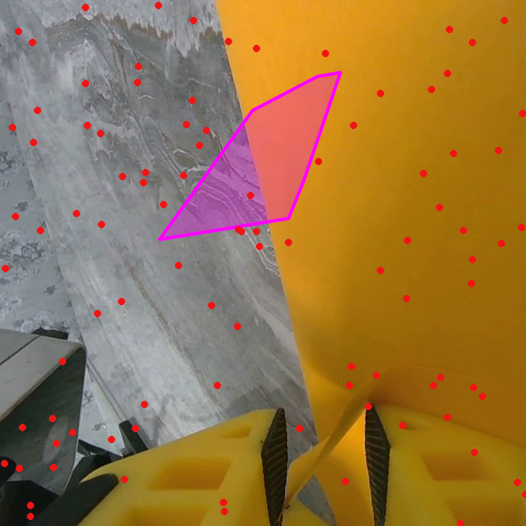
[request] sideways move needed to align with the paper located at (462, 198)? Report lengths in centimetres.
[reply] 2.0 centimeters to the right.
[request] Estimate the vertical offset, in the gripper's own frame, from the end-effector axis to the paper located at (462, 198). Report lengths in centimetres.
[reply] 5.4 centimeters up.
